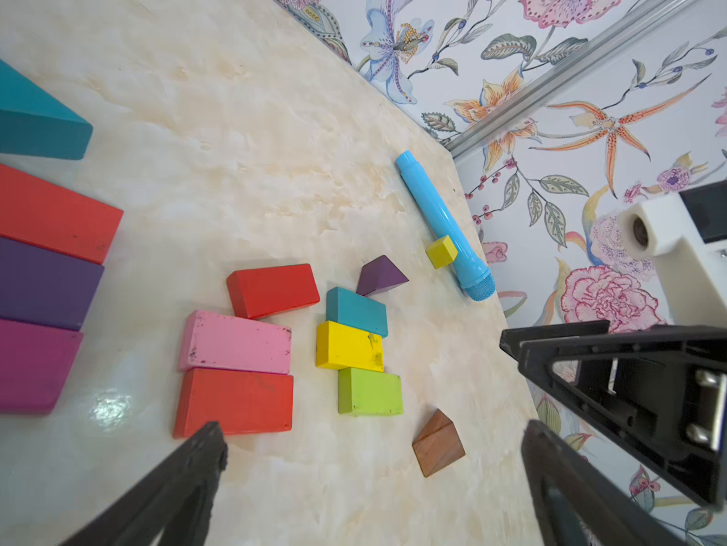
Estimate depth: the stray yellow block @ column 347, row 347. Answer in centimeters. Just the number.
23.5

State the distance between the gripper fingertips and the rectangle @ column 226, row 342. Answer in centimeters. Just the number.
11.4

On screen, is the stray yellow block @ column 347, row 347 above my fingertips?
yes

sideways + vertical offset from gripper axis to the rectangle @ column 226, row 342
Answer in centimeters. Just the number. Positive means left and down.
8.3, 2.5

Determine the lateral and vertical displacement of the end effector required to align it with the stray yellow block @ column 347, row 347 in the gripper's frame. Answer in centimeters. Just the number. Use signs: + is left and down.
2.1, 7.0

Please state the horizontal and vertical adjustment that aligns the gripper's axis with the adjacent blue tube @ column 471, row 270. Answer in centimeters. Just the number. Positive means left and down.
-14.0, 11.6

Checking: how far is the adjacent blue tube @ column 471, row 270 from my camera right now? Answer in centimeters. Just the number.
44.1

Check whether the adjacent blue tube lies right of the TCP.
yes

